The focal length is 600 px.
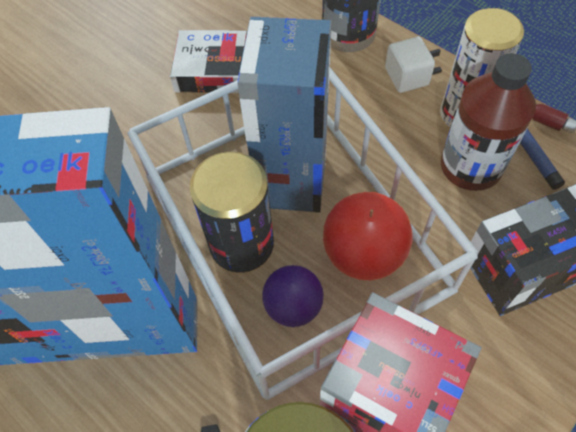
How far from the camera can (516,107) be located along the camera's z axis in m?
0.534

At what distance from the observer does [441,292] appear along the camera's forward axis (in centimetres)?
57.2

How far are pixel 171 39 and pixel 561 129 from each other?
18.58 inches

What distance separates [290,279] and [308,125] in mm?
136

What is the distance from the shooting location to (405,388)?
36.6cm

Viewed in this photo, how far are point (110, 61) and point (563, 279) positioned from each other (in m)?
0.563

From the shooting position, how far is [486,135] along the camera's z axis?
0.554 m

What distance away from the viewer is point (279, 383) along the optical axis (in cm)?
53.6

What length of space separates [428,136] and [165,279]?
361mm

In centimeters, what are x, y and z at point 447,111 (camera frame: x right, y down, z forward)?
(17.3, -11.4, 65.5)

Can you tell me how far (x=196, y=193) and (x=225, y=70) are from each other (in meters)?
0.240

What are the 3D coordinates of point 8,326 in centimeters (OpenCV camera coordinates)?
(-22.1, 8.7, 46.8)

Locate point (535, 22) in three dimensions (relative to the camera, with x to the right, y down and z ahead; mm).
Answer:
(827, -647, 2032)

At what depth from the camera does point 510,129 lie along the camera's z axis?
542mm

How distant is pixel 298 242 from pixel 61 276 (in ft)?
0.892

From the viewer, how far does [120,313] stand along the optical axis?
459mm

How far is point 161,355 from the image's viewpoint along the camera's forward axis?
56.0 cm

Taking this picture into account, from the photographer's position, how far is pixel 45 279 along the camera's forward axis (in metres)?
0.395
